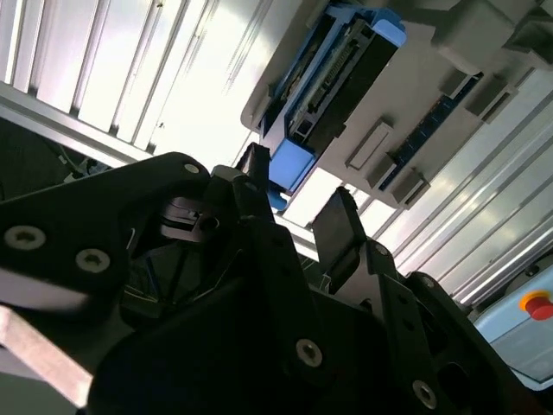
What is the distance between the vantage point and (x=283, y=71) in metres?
0.309

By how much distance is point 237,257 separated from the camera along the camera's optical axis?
0.094m

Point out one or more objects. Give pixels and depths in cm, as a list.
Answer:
- disk (341, 78): 17.2 cm
- grey holder (415, 130): 33.5 cm

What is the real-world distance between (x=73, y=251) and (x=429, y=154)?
1.163ft

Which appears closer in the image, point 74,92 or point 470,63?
point 470,63

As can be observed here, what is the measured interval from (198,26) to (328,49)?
0.158 metres

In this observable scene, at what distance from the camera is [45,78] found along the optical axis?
320mm

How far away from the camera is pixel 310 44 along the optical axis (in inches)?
10.33

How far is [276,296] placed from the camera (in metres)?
0.075

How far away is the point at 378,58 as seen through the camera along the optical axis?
0.166 meters

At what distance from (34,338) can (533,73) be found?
0.412 meters

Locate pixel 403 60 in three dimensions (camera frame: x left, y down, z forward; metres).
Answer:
(-0.114, -0.128, 0.303)

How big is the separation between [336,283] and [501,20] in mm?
153

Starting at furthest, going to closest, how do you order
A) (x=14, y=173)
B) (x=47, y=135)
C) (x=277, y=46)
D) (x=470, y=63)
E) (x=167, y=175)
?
(x=14, y=173) > (x=47, y=135) > (x=277, y=46) > (x=470, y=63) > (x=167, y=175)

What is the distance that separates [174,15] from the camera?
0.958 ft

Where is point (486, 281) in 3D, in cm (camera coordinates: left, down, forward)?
(-28.8, 10.4, 46.1)

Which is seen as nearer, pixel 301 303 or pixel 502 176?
pixel 301 303

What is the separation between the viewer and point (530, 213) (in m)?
0.403
